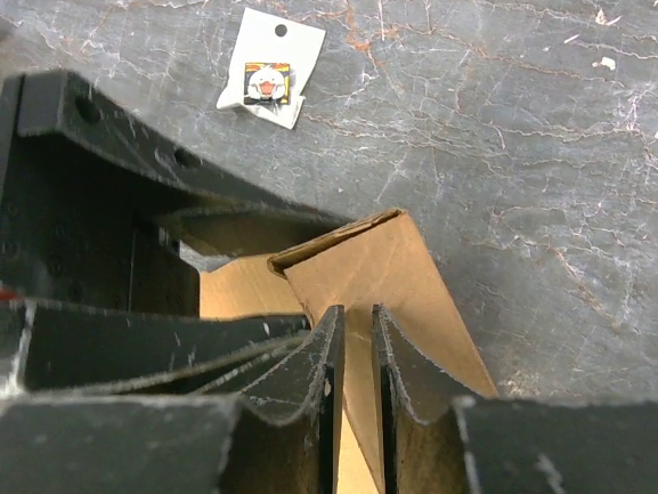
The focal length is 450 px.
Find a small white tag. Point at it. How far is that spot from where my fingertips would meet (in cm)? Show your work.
Where the fingertips would meet: at (356, 318), depth ~ 14.9 cm
Small white tag: at (259, 43), depth ~ 27.1 cm
Forward = object depth - fingertip depth = 27.1 - 14.9 = 12.2 cm
Right of the fingertips ~ -6.1 cm
Down from the fingertips ~ -15.3 cm
Total distance = sqrt(forward**2 + right**2 + down**2) = sqrt(12.2**2 + (-6.1)**2 + (-15.3)**2) = 20.5 cm
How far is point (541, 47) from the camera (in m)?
0.24
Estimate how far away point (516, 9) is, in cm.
24.3
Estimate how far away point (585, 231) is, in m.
0.22
